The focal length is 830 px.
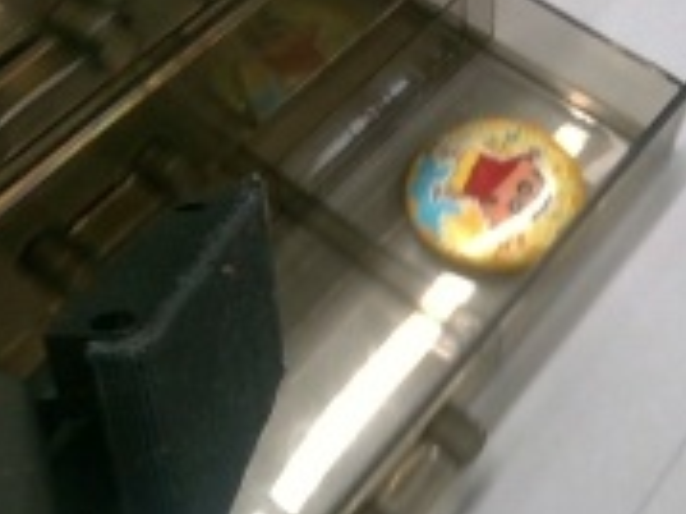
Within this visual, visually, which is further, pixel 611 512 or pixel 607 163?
pixel 607 163

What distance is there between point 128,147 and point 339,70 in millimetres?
59

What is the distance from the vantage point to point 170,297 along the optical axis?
0.284ft

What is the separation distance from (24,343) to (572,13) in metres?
0.171

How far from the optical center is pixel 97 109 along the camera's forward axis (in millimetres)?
141

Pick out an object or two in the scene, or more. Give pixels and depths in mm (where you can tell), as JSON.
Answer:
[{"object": "round badge", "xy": [496, 193], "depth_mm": 201}, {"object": "pulled-out drawer", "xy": [511, 293]}]

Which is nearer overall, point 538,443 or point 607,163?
point 538,443

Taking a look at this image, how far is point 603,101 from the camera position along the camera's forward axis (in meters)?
0.211

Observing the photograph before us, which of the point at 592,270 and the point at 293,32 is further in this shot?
the point at 592,270

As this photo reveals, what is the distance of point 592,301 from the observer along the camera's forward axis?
19.1 centimetres

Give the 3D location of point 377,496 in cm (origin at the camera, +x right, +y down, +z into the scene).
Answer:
(0.7, 4.6, 15.6)

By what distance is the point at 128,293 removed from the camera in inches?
3.49

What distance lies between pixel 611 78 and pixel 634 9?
0.049 metres

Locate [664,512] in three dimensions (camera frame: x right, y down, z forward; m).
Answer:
(0.068, 0.054, 0.164)

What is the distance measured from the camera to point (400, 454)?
15.6 centimetres

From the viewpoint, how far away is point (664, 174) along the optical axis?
207mm

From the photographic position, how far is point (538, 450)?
6.87 inches

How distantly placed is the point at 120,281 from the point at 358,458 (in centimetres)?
10.1
